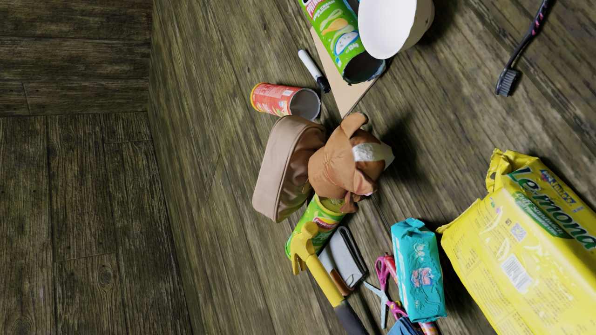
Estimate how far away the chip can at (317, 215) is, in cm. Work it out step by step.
Edges: (326, 197), (290, 259)
Real size across the view ≈ 14.0 cm
Apparent size = √((326 − 290)² + (259 − 197)²) = 72 px
Focal length ≈ 430 px
Distance from the camera = focal length × real size ÷ apparent size = 430 × 14.0 ÷ 72 = 83.6 cm
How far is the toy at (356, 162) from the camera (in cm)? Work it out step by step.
Edges: (367, 116), (309, 183)
Real size across the view ≈ 13.8 cm
Apparent size = √((367 − 309)² + (183 − 116)²) = 89 px
Distance from the camera = focal length × real size ÷ apparent size = 430 × 13.8 ÷ 89 = 66.7 cm
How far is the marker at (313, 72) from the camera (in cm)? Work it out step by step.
Edges: (300, 49), (328, 92)
Real size across the view ≈ 10.2 cm
Apparent size = √((328 − 300)² + (92 − 49)²) = 51 px
Distance from the camera = focal length × real size ÷ apparent size = 430 × 10.2 ÷ 51 = 86.0 cm
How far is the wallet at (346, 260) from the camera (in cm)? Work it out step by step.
Edges: (333, 232), (363, 279)
Real size across the view ≈ 10.6 cm
Apparent size = √((363 − 333)² + (279 − 232)²) = 56 px
Distance from the camera = focal length × real size ÷ apparent size = 430 × 10.6 ÷ 56 = 81.4 cm
